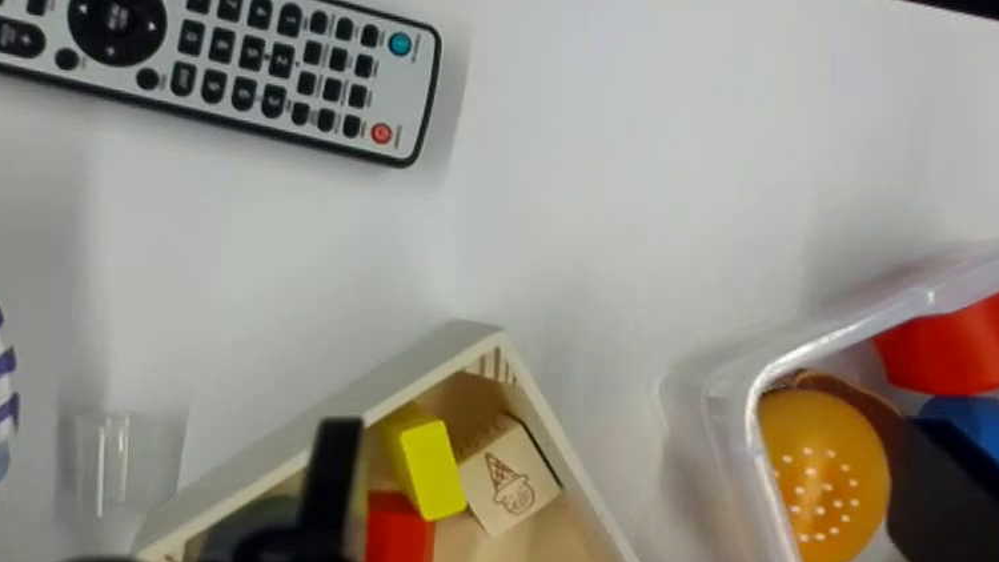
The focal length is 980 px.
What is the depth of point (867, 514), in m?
0.369
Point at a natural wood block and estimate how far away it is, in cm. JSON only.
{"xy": [509, 477], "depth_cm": 34.2}
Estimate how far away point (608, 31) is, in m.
0.374
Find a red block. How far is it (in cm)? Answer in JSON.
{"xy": [397, 542], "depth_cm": 32.9}
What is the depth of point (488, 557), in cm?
37.2
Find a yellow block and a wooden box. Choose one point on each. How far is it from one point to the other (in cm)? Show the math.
Yellow block: pixel (430, 466), depth ≈ 30.8 cm
Wooden box: pixel (440, 352), depth ≈ 33.6 cm
Difference across the image ≈ 3.6 cm
Depth difference = 33.6 - 30.8 = 2.8 cm
Straight-line distance = √(difference across the image² + depth difference²) = √(3.6² + 2.8²) = 4.6 cm
